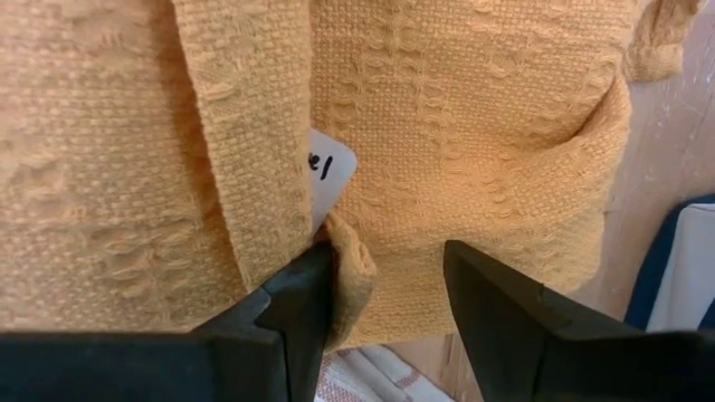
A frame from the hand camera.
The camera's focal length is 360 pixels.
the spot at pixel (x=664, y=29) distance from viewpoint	5.4 inches.
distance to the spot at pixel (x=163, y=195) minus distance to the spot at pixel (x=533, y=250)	-1.4 inches.
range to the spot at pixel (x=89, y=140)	3.0 inches.
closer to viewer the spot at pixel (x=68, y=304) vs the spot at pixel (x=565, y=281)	The spot at pixel (x=68, y=304).
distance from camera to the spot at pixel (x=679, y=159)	6.5 inches.
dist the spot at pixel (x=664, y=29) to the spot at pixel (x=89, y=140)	7.5 inches.
